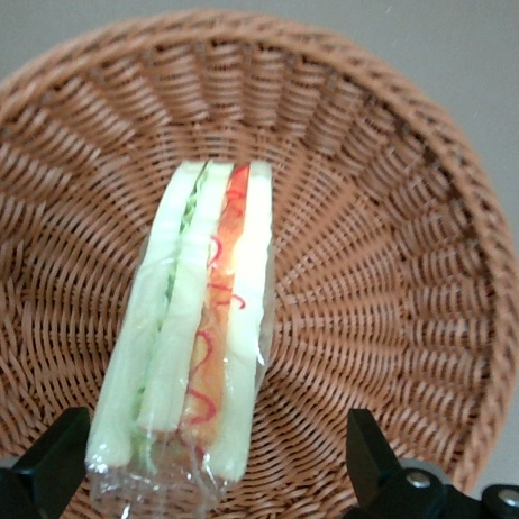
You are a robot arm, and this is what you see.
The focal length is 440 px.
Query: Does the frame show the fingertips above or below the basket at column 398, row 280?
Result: In the frame, the fingertips are below the basket at column 398, row 280.
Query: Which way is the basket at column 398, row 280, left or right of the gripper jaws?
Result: For the basket at column 398, row 280, it's right.
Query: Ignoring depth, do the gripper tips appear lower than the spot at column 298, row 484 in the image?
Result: No.
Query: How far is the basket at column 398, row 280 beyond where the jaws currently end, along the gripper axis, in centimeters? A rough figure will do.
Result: Close to 9 cm.
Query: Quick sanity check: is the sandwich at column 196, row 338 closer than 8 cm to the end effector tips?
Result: Yes
